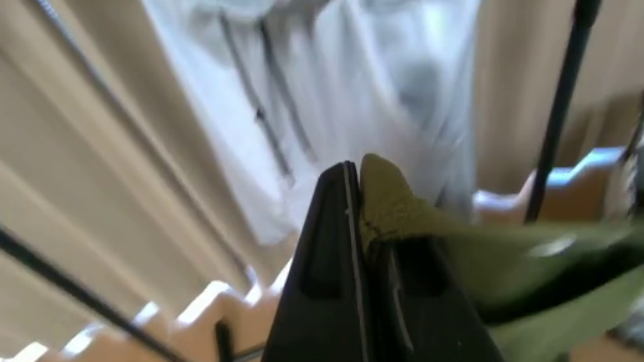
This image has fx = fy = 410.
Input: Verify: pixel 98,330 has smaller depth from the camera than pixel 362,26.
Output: Nope
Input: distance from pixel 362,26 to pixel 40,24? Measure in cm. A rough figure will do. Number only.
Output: 53
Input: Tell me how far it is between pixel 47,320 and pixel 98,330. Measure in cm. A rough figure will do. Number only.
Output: 15
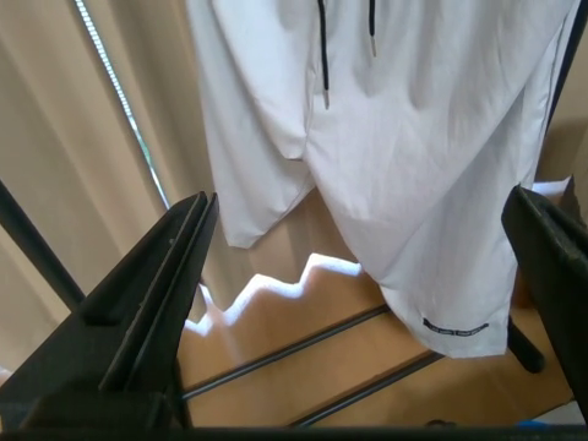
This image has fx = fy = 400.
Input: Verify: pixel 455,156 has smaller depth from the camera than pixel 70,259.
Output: Yep
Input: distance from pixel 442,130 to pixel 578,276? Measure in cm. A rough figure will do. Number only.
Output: 30
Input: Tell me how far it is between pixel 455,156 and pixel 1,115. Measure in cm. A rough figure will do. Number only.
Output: 64
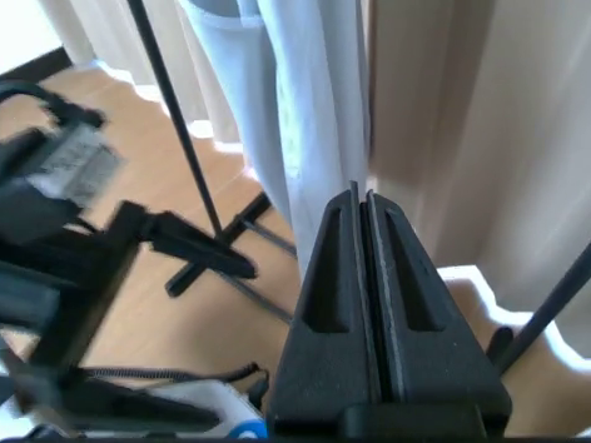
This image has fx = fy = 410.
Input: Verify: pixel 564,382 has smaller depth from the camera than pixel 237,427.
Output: Nope
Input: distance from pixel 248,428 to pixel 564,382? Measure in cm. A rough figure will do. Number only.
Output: 67
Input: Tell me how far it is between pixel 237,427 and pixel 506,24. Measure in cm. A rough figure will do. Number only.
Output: 74
